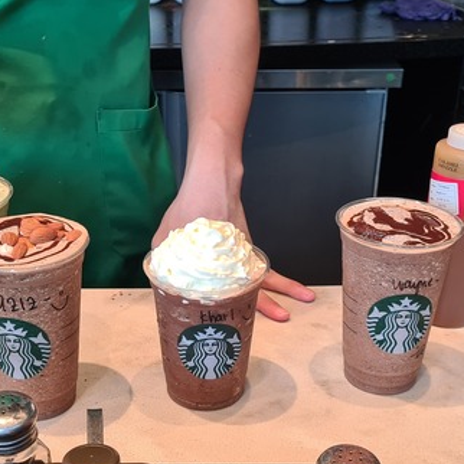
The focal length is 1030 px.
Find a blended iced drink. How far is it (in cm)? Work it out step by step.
Position in the image: (29, 303)
Endpoints: (18, 216), (45, 417)
Size in the image = sqrt((45 - 18)^2 + (417 - 216)^2) = 203 px
True size ≈ 14.8 cm
Distance from the camera = focal length * true size / size in the image = 1030 * 14.8 / 203 = 75.1 cm
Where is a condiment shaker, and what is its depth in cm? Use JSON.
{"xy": [7, 441], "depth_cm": 62.3}
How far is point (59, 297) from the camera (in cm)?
75.0
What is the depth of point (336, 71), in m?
1.66
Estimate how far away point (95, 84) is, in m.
0.98
